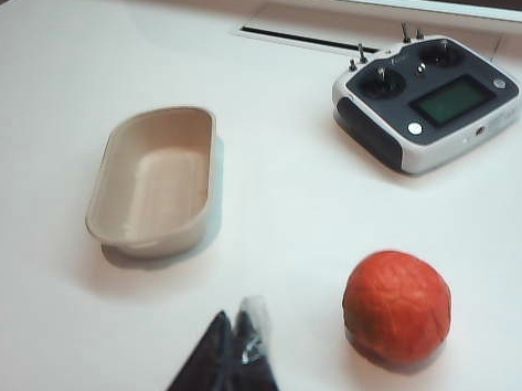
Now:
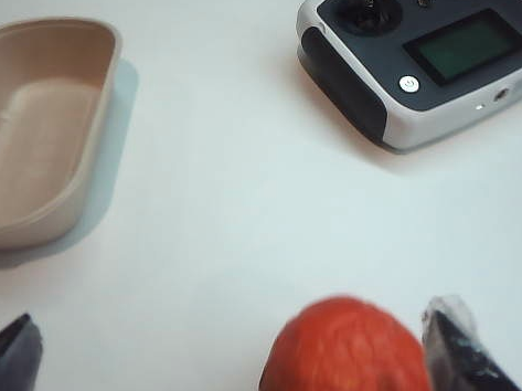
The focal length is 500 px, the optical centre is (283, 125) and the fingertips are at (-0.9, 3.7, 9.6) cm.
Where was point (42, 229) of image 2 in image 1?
[187, 238]
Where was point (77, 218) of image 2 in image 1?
[202, 235]
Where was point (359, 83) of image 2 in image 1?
[380, 131]
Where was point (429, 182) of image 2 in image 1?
[436, 194]
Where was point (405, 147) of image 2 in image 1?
[417, 171]
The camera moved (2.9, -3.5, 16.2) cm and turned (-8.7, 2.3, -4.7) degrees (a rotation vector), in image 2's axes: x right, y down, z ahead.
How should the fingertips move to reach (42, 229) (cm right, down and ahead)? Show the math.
Match in image 1: (187, 238)
Lens distortion: small
Corrected for the turn = (187, 238) rotated by (8.7, -2.3, 4.7) degrees = (162, 152)
Shift in x = 162 - 42 = 120 px
Pixels from centre = 162 - 283 = -121 px
Depth = (focal length · move right - pixels from centre · move ahead) / shift = (500 · 2.9 - (-121) · 16.2) / 120 = (1450 - (-1960.2)) / 120 = 3410.2 / 120 = 28.4 cm
Right of the camera = (x - centre x) · depth / focal length = (42 - 283) · 28.4 / 500 = -13.7 cm
Down from the camera = (y - centre y) · depth / focal length = (229 - 125) · 28.4 / 500 = 5.9 cm
From the fingertips = (right, down, depth) - fingertips = (-13.7, 5.9, 28.4) - (-0.9, 3.7, 9.6) = (-12.8, 2.2, 18.8) cm
Between the fingers? no
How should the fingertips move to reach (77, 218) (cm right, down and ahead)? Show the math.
Match in image 1: (202, 235)
Lens distortion: small
Corrected for the turn = (202, 235) rotated by (8.7, -2.3, 4.7) degrees = (178, 150)
Shift in x = 178 - 77 = 101 px
Pixels from centre = 178 - 283 = -105 px
Depth = (focal length · move right - pixels from centre · move ahead) / shift = (500 · 2.9 - (-105) · 16.2) / 101 = (1450 - (-1701)) / 101 = 3151 / 101 = 31.2 cm
Right of the camera ≈ -12.7 cm
Down from the camera ≈ 5.7 cm
From the fingertips = (right, down, depth) - fingertips = (-12.7, 5.7, 31.2) - (-0.9, 3.7, 9.6) = (-11.8, 2.0, 21.6) cm
Between the fingers? no
